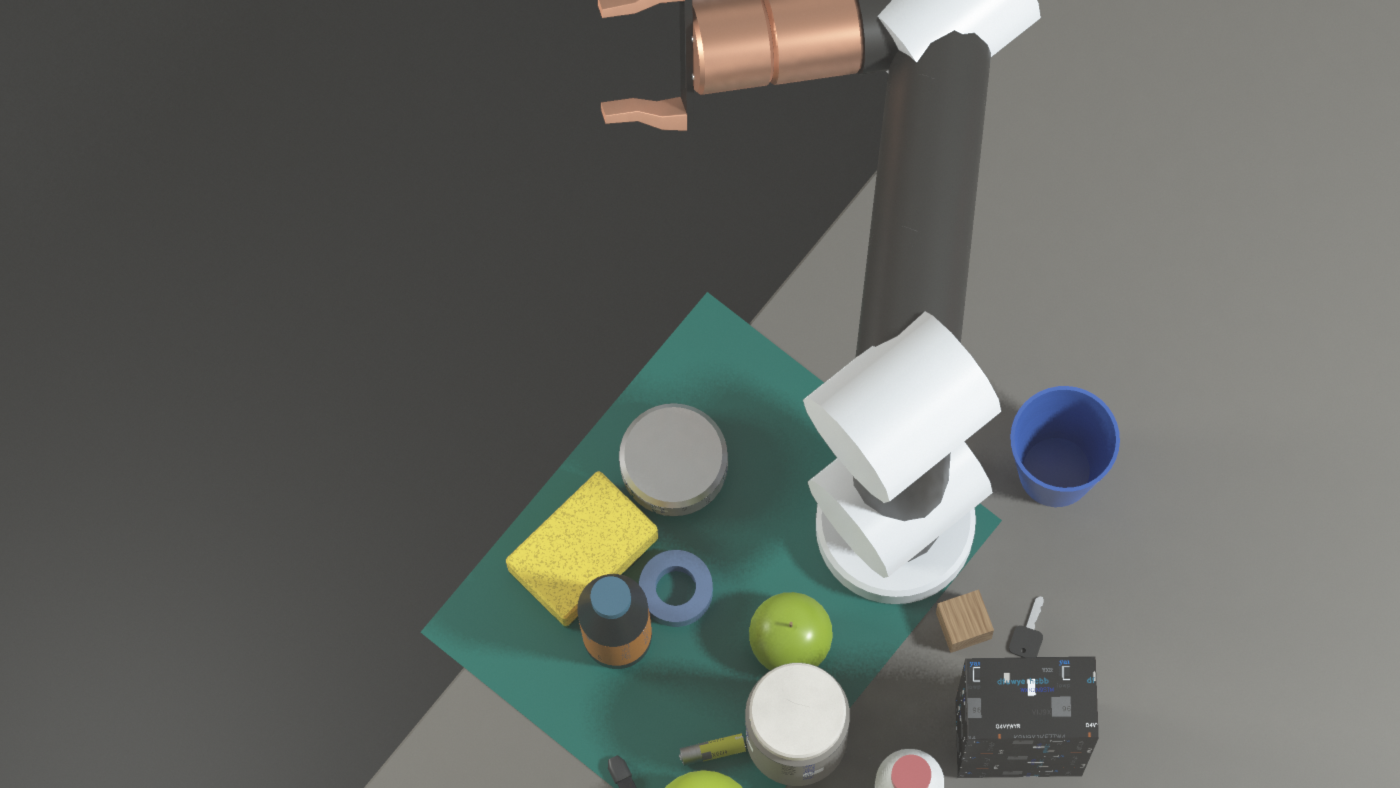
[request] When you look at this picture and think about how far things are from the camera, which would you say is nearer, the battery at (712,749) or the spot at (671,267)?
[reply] The battery at (712,749).
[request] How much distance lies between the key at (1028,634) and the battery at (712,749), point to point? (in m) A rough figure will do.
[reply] 0.3 metres.
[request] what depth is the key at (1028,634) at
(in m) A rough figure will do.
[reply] 3.2 metres.
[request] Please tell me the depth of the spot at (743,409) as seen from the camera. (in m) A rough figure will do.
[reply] 3.2 metres.
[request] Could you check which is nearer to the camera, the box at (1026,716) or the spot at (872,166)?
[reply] The box at (1026,716).
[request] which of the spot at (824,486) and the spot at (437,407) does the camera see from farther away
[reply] The spot at (437,407).
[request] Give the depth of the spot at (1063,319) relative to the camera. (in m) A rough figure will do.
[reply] 3.3 metres.
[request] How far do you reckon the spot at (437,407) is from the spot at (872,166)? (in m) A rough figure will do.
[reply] 0.5 metres.
